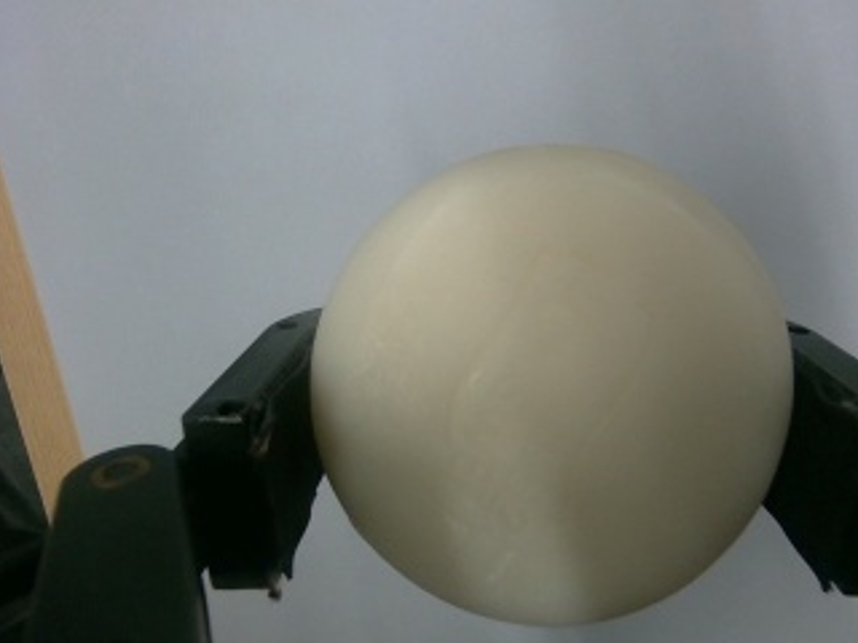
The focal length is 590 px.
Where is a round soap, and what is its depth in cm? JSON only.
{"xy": [550, 354], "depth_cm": 5.9}
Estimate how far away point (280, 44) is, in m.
0.18
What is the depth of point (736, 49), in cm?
17.5
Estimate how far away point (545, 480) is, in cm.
6.0
